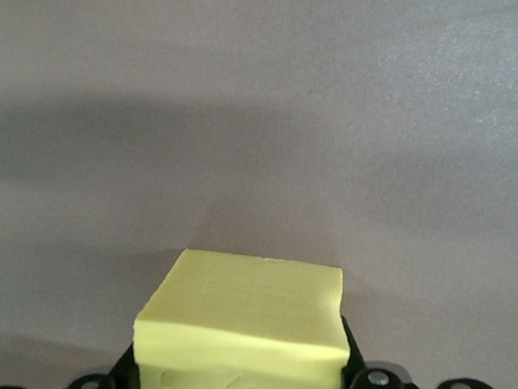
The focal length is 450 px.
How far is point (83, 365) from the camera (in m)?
0.189
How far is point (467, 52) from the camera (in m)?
0.160
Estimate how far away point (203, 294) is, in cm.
13.9
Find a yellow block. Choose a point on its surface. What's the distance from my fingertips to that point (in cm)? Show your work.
Where the fingertips would meet: pixel (246, 336), depth ~ 16.4 cm
Yellow block: pixel (241, 342), depth ~ 11.9 cm
Forward = object depth - fingertip depth = 11.9 - 16.4 = -4.5 cm
Right of the fingertips ~ 0.2 cm
Down from the fingertips ~ -1.5 cm
Total distance = sqrt(forward**2 + right**2 + down**2) = sqrt((-4.5)**2 + 0.2**2 + (-1.5)**2) = 4.7 cm
